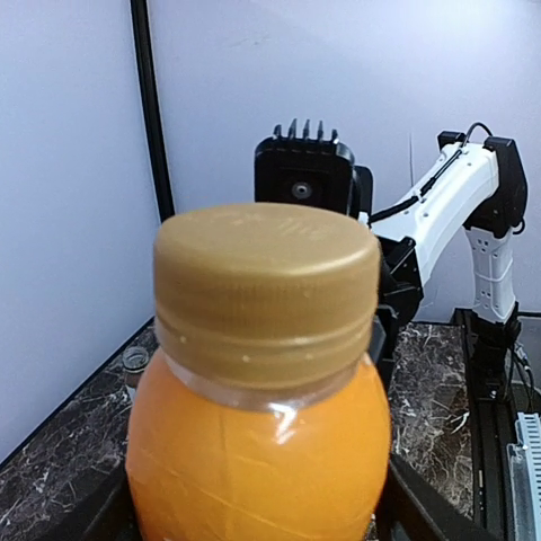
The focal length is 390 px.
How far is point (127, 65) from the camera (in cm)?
80.4
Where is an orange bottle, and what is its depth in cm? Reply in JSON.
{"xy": [259, 425], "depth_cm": 5.8}
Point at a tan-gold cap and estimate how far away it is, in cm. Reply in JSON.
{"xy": [265, 286], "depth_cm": 5.1}
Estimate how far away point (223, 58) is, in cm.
78.8
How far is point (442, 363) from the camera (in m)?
0.663
